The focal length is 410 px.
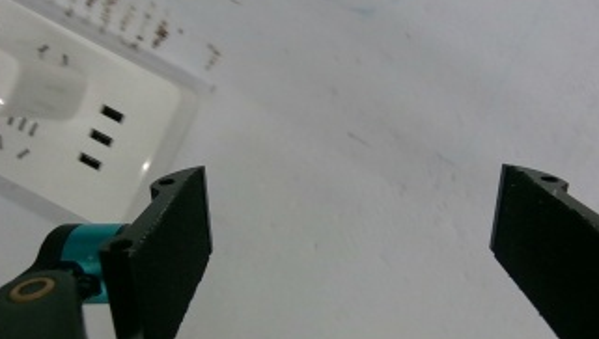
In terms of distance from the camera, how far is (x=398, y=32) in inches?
9.08

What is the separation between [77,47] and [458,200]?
0.734 feet

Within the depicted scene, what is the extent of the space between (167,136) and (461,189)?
0.552 ft

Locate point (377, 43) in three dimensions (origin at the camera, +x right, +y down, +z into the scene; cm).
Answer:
(4.5, -7.2, 23.1)

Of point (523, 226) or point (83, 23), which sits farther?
point (83, 23)

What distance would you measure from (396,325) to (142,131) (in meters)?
0.18

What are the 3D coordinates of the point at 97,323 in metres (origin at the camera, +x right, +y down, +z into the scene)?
(-0.123, 0.094, 0.249)

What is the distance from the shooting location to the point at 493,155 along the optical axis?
0.765 feet

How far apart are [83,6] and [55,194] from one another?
11.0 cm

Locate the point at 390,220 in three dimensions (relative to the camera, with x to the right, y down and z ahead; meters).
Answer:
(0.054, 0.030, 0.238)

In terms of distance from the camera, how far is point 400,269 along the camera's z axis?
0.24 m

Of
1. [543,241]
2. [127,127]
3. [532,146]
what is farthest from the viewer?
[532,146]

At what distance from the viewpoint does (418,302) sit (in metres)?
0.24

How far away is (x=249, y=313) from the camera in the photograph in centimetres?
24.6

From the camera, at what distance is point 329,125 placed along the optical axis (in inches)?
9.28

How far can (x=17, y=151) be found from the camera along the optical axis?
8.44 inches

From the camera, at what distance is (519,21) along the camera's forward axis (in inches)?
8.96

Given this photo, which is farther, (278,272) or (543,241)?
(278,272)

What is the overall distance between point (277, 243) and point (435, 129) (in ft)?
0.38

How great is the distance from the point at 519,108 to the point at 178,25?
0.667 ft

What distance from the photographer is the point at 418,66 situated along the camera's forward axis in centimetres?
23.1

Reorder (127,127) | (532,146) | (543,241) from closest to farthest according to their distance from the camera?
1. (543,241)
2. (127,127)
3. (532,146)

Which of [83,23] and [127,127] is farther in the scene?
[83,23]
